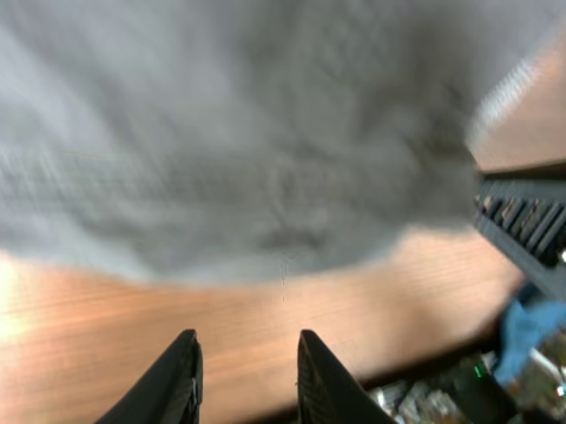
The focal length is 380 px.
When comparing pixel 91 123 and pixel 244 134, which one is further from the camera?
pixel 244 134

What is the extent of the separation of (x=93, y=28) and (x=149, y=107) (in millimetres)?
33

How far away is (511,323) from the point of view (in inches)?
20.18

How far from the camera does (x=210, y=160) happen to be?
173mm

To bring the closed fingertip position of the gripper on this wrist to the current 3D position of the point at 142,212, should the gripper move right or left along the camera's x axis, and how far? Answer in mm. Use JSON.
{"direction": "left", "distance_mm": 56}

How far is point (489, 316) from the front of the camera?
0.482 meters

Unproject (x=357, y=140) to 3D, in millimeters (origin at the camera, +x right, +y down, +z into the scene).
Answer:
(39, -38, 207)

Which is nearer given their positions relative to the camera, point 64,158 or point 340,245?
point 64,158

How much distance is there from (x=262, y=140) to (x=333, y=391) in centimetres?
13.2

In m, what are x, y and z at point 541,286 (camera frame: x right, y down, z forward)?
(0.132, 0.038, 0.206)

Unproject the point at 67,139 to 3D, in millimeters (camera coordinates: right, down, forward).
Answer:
(-81, -27, 138)

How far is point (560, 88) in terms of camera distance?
0.854 ft

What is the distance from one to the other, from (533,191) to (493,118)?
0.235 ft

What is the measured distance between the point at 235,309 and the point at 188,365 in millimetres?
176

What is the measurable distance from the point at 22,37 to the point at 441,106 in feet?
0.658

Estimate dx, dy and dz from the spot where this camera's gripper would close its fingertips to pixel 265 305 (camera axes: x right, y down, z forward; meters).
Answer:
(-0.003, 0.030, 0.167)

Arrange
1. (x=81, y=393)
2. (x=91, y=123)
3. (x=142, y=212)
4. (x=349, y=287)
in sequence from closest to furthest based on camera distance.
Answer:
(x=91, y=123) < (x=142, y=212) < (x=81, y=393) < (x=349, y=287)

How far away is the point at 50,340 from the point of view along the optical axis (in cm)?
19.4

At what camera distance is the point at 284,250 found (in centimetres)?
23.5

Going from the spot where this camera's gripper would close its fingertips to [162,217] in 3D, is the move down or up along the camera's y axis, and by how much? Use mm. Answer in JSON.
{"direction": "up", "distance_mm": 31}

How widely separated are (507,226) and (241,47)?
6.45 inches

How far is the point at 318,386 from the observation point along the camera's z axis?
6.7 centimetres

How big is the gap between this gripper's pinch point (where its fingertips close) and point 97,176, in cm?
10.1

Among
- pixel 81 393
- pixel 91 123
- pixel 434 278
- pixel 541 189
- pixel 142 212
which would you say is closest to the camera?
pixel 91 123

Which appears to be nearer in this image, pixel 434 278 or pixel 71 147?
pixel 71 147

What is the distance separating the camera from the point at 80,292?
18.4cm

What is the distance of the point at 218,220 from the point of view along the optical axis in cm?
19.6
